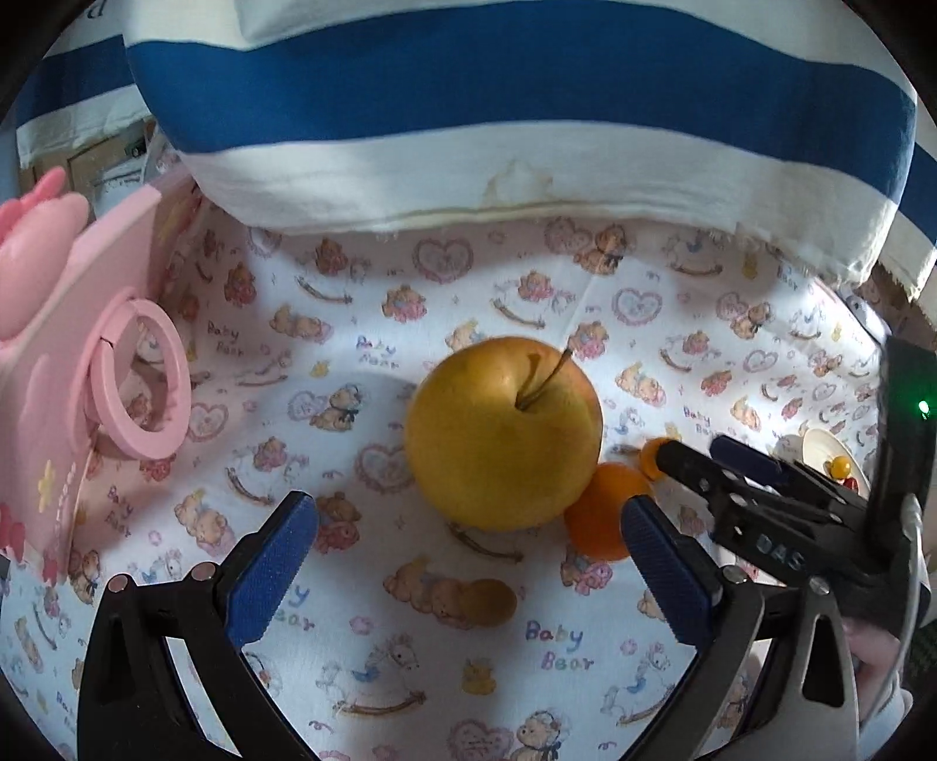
Estimate where the yellow apple is relative to the camera in 3D, returning x, y, z in centimeters with axes x right, y down, z forward.
1.1, 2.7, 12.7
